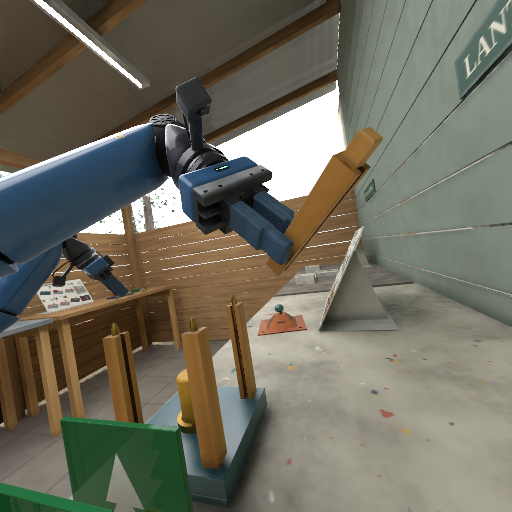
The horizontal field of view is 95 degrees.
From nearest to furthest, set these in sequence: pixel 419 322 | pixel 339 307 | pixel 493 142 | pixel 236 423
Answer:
pixel 236 423
pixel 493 142
pixel 419 322
pixel 339 307

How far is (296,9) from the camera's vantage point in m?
1.753

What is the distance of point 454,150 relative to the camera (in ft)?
2.002

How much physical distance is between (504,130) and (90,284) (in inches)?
136.98

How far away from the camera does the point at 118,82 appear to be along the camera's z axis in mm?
1928

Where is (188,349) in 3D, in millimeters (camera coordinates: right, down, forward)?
(-69, 96, 239)

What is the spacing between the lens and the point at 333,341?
56.2 centimetres

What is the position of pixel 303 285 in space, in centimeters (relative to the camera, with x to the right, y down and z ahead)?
(29.2, 18.2, 143.3)

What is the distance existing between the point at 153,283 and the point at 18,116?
2201 mm

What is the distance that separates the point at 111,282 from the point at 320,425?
2.169 feet

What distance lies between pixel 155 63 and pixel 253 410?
2.461 meters

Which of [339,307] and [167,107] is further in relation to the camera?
[167,107]

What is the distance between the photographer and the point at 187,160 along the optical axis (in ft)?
0.856

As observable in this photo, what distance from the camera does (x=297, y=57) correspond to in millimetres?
2189

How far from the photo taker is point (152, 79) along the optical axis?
6.524 feet

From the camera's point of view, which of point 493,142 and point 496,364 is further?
point 493,142

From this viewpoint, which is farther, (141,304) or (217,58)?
(141,304)

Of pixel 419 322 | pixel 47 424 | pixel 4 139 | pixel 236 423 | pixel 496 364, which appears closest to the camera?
pixel 236 423

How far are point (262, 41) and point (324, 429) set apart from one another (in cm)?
256.8

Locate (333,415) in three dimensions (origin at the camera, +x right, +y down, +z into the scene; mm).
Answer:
(108, 221, 323)

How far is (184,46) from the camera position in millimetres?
1789

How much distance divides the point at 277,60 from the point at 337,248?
1.931m

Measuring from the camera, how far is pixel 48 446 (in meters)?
1.602
